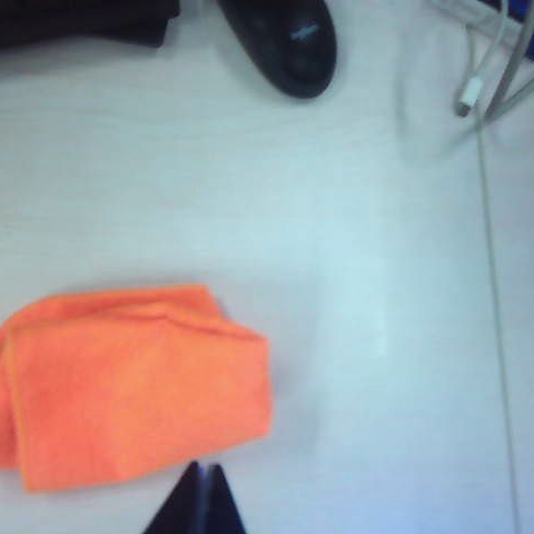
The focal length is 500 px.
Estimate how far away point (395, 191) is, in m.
0.347
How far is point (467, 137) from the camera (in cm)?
36.7
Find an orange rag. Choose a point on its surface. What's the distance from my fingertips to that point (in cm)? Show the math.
Where the fingertips would meet: at (204, 470), depth ≈ 9.5 cm
Orange rag: at (102, 386), depth ≈ 25.1 cm
Ahead = object depth - fingertip depth = 25.1 - 9.5 = 15.6 cm
Right of the fingertips ≈ -6.6 cm
Down from the fingertips ≈ 2.1 cm
Total distance = √(ahead² + right² + down²) = √(15.6² + (-6.6)² + 2.1²) = 17.1 cm
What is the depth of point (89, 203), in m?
0.312
